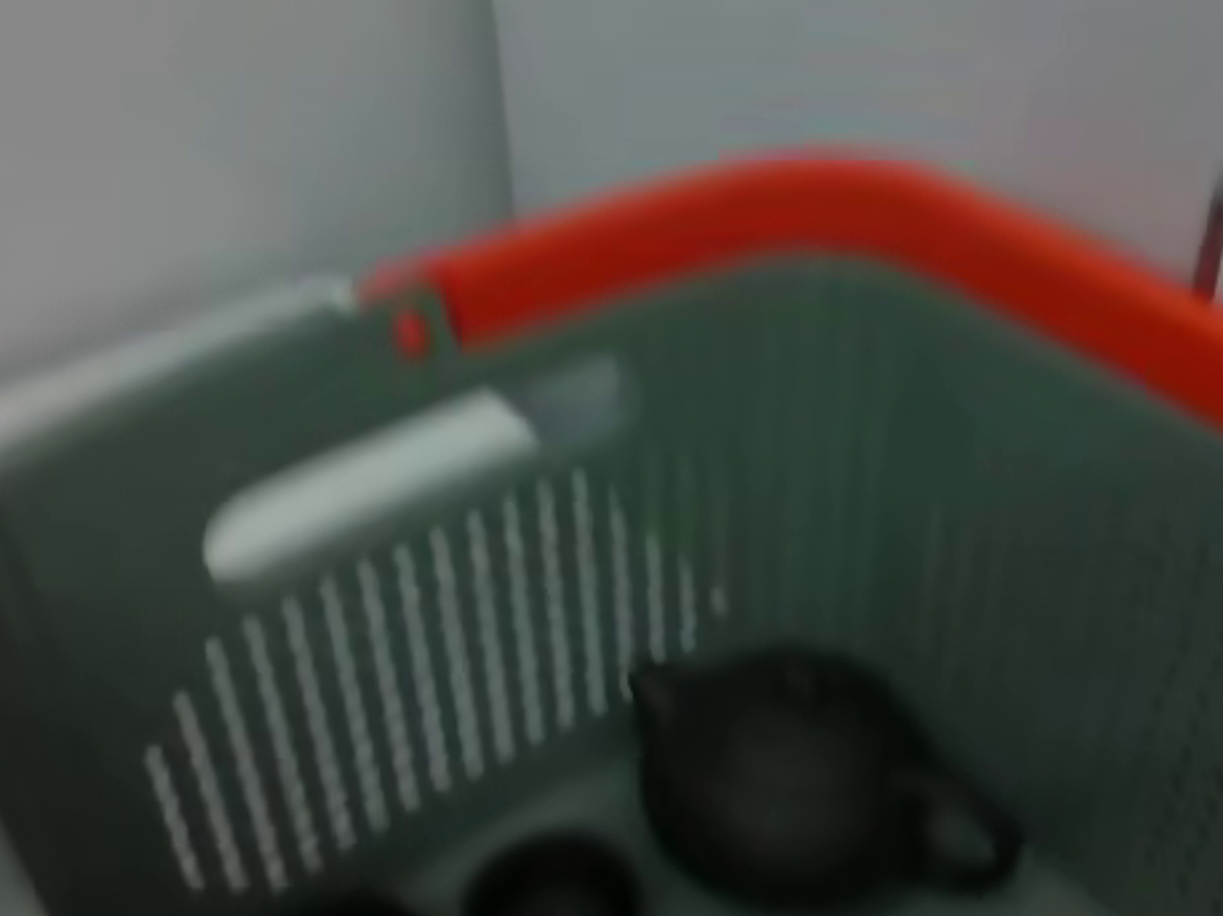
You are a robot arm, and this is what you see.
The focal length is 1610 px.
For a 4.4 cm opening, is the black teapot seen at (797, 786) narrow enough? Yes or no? No
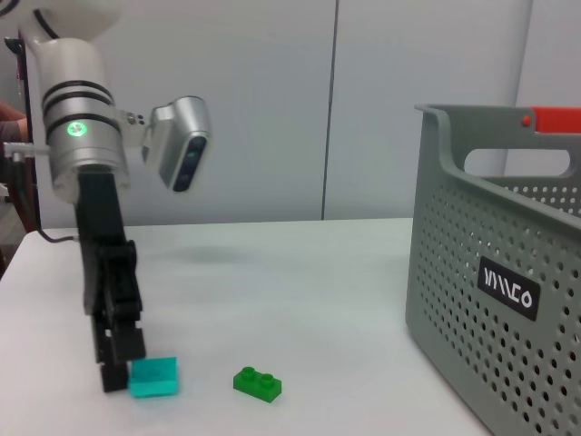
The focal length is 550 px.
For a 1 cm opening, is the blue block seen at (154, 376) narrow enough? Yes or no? No
